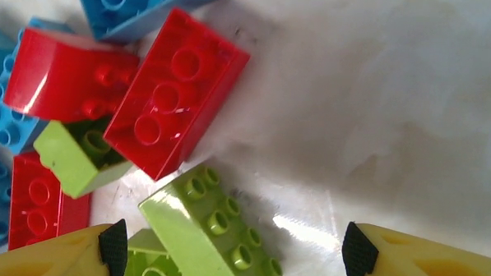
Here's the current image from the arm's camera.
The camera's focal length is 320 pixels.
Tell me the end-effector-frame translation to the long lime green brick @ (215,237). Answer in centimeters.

left: 1 cm, down: 2 cm, forward: 2 cm

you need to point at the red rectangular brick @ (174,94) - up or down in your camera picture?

up

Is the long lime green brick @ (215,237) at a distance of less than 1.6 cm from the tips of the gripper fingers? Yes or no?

no

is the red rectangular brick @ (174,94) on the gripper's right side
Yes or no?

no

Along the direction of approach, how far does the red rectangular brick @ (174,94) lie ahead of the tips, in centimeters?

5 cm

